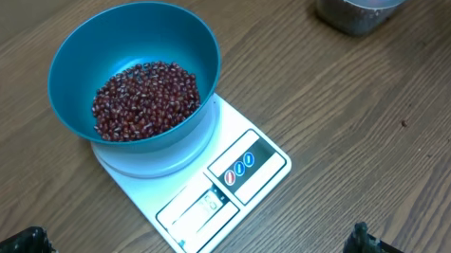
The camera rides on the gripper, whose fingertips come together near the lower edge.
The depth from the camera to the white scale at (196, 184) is 13 in.
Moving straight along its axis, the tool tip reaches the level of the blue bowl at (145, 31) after 12 in.
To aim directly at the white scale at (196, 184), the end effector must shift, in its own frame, down.
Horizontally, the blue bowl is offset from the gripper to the left.
